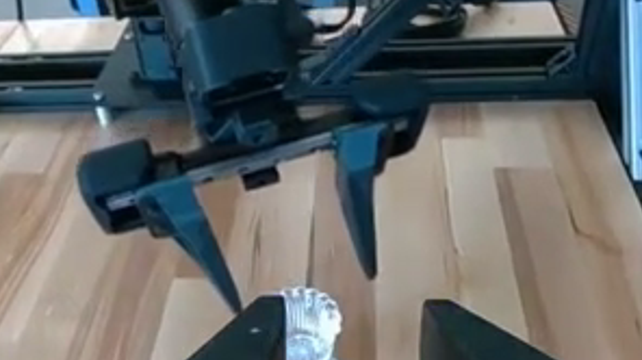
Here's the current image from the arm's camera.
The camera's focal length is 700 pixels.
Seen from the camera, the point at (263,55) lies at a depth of 335 millimetres.
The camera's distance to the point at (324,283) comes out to 457 millimetres.
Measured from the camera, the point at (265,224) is 506 millimetres away.
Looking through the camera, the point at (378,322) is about 431 millimetres away.
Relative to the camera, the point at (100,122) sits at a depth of 619 millimetres.
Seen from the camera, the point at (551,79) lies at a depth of 605 millimetres.
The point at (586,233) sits 484 millimetres from the camera.
